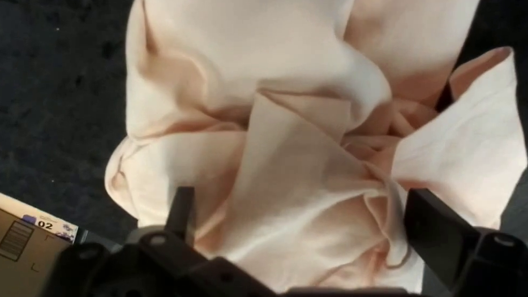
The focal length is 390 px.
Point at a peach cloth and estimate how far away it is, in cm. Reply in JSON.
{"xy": [289, 139], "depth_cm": 15.8}
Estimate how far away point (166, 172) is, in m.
0.17
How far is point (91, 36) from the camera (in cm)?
20.1
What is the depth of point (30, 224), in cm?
72.7
